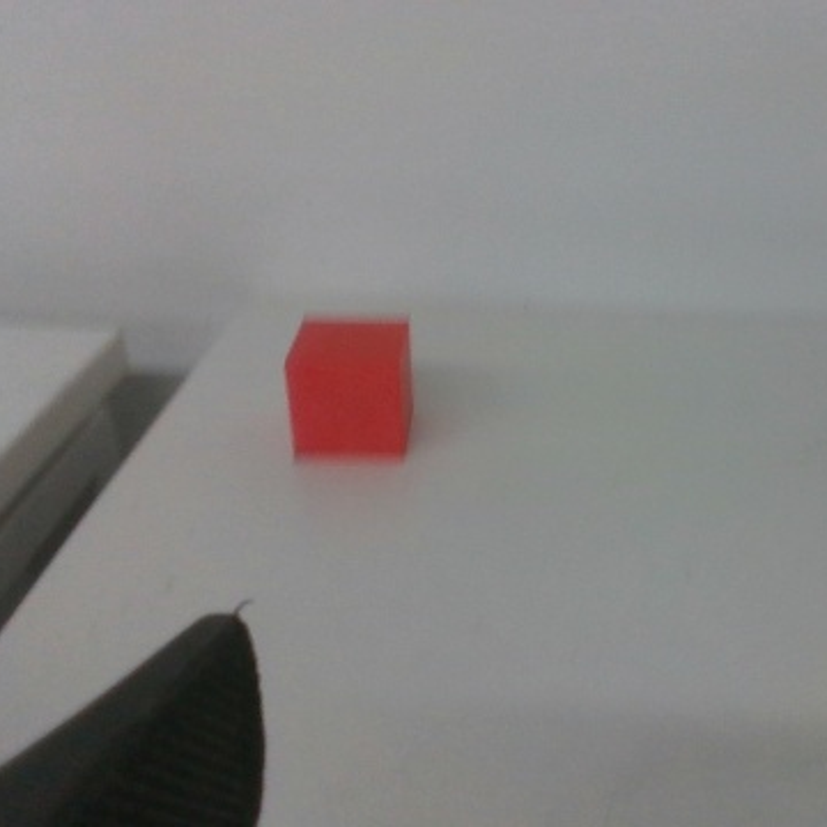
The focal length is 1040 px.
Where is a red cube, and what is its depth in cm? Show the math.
Location: (350, 403)
Edge pixels: (348, 320), (348, 453)
Apparent size = 453 − 320 = 133 px
True size ≈ 6.6 cm
Distance = focal length × true size ÷ apparent size = 1040 × 6.6 ÷ 133 = 51.6 cm
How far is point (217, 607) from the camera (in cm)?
39.9
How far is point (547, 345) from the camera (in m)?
0.610
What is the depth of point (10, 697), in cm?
35.6
